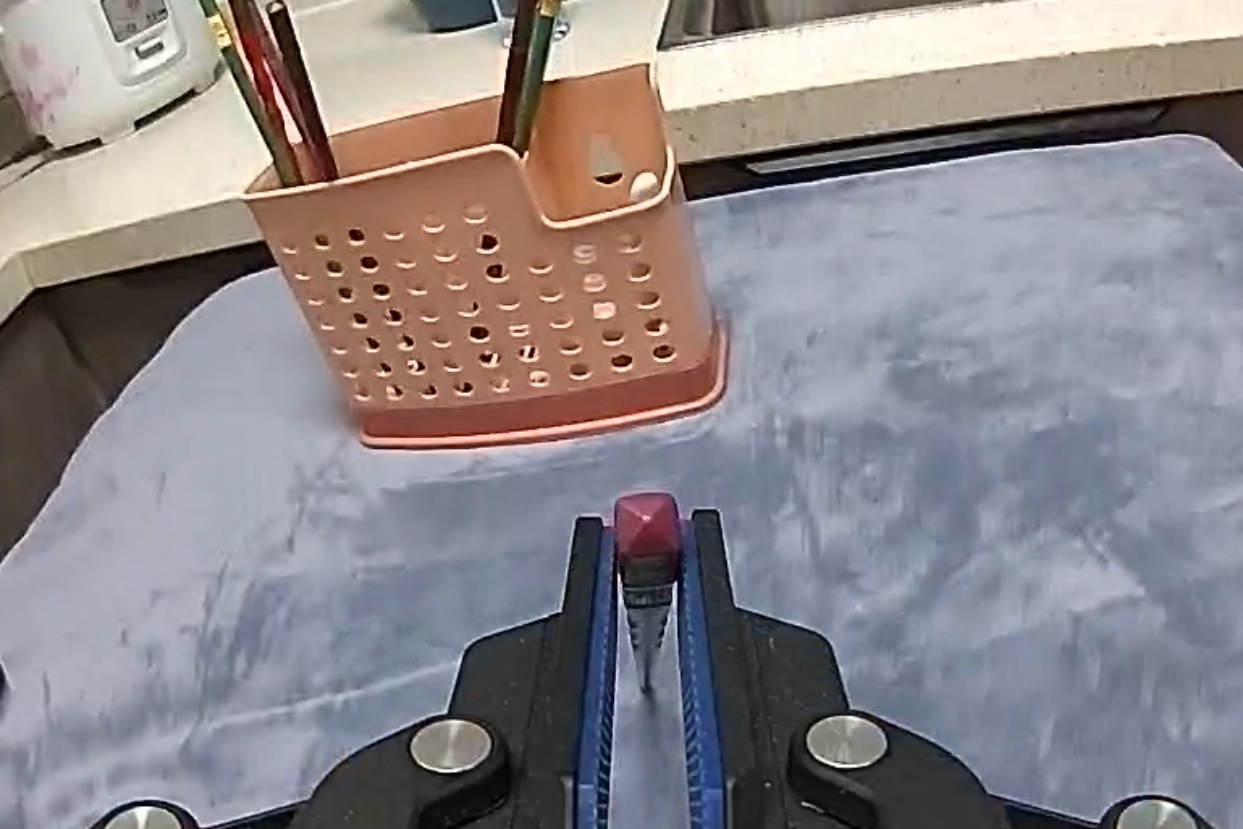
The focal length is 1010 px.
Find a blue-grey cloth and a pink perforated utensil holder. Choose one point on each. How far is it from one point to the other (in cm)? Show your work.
Blue-grey cloth: at (1108, 503), depth ≈ 32.6 cm
Pink perforated utensil holder: at (479, 291), depth ≈ 41.6 cm
Offset in the image plane ≈ 24.6 cm
Depth offset = 41.6 - 32.6 = 9.0 cm
Straight-line distance = √(offset in the image plane² + depth offset²) = √(24.6² + 9.0²) = 26.2 cm
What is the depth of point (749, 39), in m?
0.698
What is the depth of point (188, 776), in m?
0.318
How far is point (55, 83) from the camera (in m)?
0.877
